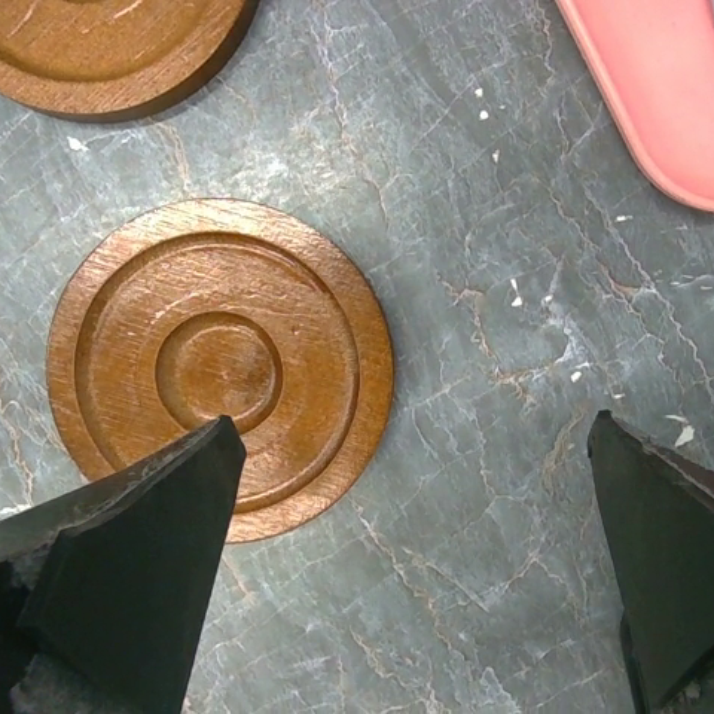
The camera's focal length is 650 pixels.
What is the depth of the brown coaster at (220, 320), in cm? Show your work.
Physical size ≈ 10.8 cm
Edges: (64, 290), (381, 432)
Size in pixels = √((381 − 64)² + (432 − 290)²) = 347 px
Distance from the camera = focal length × physical size ÷ size in pixels = 650 × 10.8 ÷ 347 = 20.2 cm
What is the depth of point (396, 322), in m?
0.21
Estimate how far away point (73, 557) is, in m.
0.08
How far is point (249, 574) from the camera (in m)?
0.22
